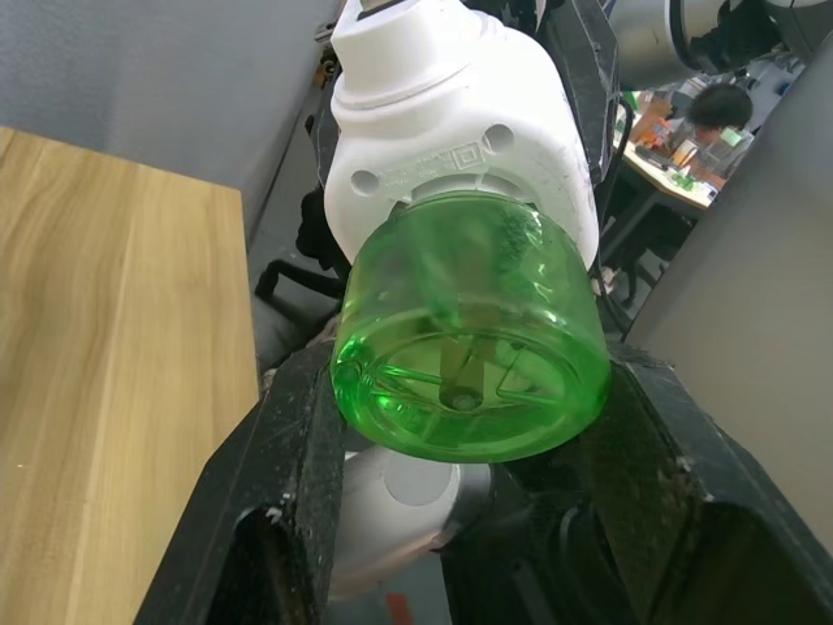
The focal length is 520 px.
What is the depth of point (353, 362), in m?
0.075
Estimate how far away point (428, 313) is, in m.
0.070
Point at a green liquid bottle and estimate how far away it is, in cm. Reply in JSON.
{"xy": [470, 358], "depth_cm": 7.3}
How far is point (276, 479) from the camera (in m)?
0.061
